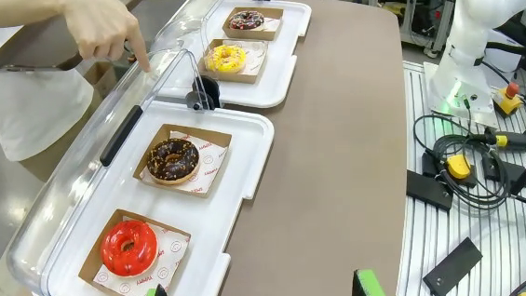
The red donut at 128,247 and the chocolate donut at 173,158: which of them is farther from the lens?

the chocolate donut

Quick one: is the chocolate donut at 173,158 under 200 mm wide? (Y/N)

Y

